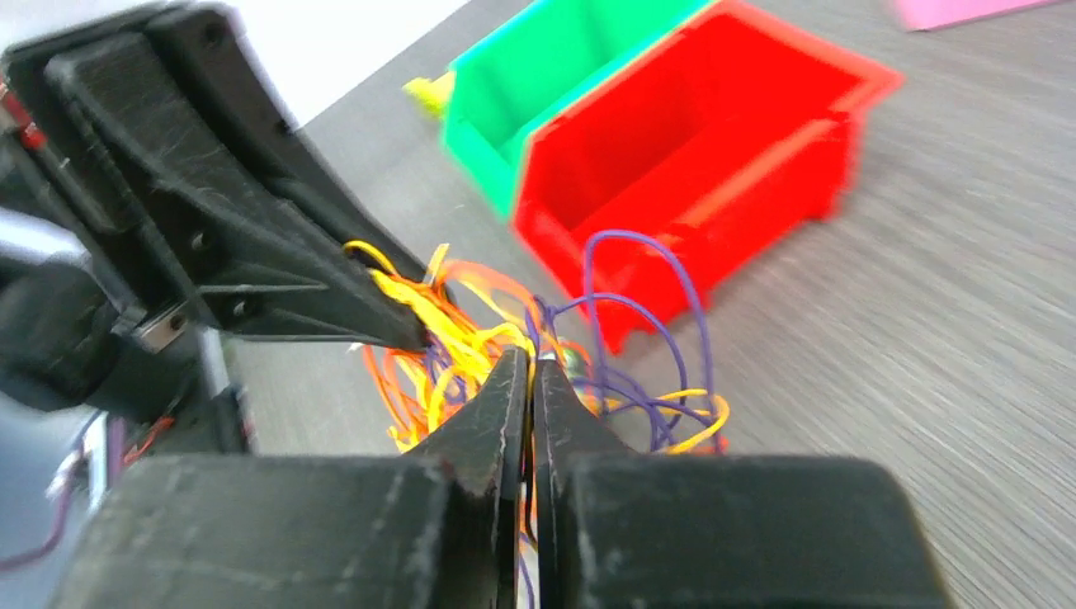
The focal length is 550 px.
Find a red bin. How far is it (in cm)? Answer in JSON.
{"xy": [697, 157], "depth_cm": 36.3}
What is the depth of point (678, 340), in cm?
30.5
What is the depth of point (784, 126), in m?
0.329
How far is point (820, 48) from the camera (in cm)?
27.2
